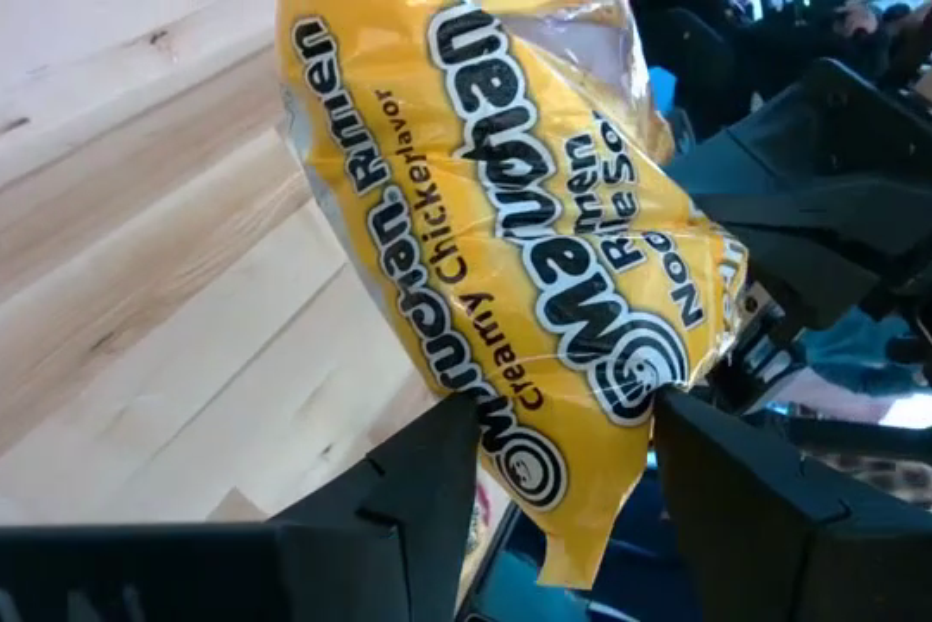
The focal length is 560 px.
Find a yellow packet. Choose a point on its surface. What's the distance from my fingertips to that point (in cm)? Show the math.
Where the fingertips would meet: at (566, 415), depth ≈ 11.0 cm
Yellow packet: at (553, 273), depth ≈ 10.8 cm
Ahead = object depth − fingertip depth = 10.8 − 11.0 = -0.2 cm
Right of the fingertips ≈ -0.3 cm
Down from the fingertips ≈ -2.7 cm
Distance = √(ahead² + right² + down²) = √((-0.2)² + (-0.3)² + (-2.7)²) = 2.7 cm
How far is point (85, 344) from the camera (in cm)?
23.5
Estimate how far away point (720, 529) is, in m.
0.078
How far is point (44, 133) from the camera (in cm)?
22.3
